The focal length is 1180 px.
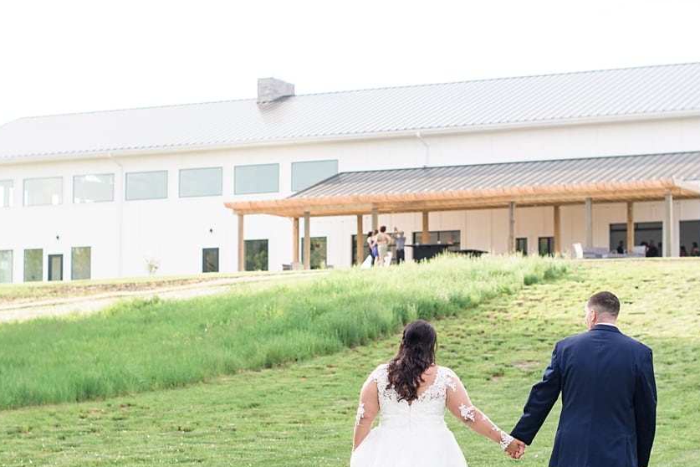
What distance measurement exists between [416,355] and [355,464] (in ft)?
2.40

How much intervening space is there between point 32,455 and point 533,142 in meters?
30.8

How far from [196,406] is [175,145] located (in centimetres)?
3148

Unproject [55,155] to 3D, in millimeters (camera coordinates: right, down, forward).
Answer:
(-12193, -3230, 49134)

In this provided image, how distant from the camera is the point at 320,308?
24074 mm

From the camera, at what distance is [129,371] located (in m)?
18.5

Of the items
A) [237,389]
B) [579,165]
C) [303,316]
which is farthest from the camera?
[579,165]

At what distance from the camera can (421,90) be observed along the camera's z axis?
48677 mm

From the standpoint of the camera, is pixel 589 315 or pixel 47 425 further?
pixel 47 425

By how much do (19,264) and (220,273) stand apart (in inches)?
545

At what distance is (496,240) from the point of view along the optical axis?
42.6 meters

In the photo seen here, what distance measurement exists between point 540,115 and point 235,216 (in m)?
12.6

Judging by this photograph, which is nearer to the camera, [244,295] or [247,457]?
[247,457]

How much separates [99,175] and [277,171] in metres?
8.17

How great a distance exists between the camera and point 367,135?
145 ft

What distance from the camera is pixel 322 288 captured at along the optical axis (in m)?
26.6

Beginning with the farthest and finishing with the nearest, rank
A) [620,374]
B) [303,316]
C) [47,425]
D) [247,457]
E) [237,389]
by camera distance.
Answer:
[303,316], [237,389], [47,425], [247,457], [620,374]

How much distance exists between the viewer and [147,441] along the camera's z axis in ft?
45.1

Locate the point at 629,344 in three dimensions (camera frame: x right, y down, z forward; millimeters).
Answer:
(1534, 608, 6408)

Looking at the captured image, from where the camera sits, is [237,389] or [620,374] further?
[237,389]

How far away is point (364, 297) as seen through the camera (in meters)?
25.3

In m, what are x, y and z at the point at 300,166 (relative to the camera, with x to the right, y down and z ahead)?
(-1.90, -2.56, 45.51)

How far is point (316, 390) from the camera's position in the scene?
59.2 feet
